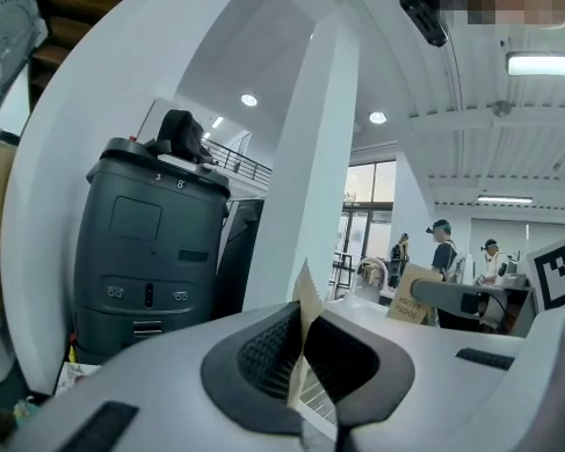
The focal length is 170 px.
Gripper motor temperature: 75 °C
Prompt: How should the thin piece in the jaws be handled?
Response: Grip gently, without bending it

Prompt: i need the depth for the spot at pixel [428, 245]
Response: 423.6cm.

Prompt: Along the viewing direction, how far away is the thin tan card seen at [304, 298]?
Response: 10.1cm.

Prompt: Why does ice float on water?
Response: Ice floats because it is less dense than liquid water.

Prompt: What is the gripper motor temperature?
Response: 75 °C

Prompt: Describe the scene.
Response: A gripper holds a thin, pointed piece over a pale work surface in a bright indoor space. A large bin-like container stands to the left of a pillar, and several people wearing headgear are in the background on the right. Ceiling lights shine overhead.

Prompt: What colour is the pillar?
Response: The pillar is white.

Prompt: Which would the camera see as farther away: the spot at pixel [454, 238] or the spot at pixel [359, 168]?
Response: The spot at pixel [359, 168].

Prompt: What depth would a depth sensor at the camera report for the spot at pixel [198, 231]?
Response: 65.1cm.

